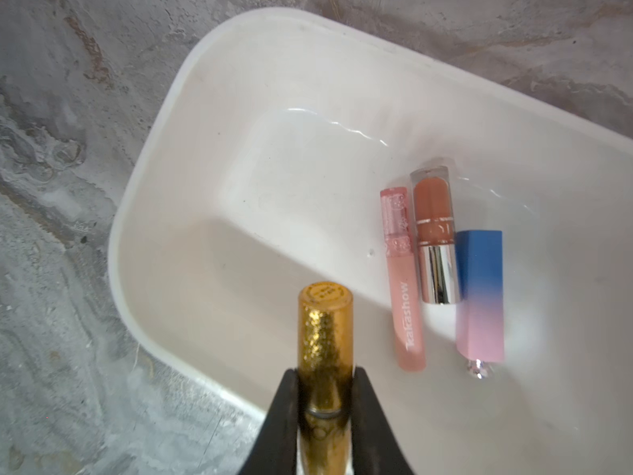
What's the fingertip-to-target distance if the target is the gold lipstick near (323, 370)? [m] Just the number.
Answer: 0.020
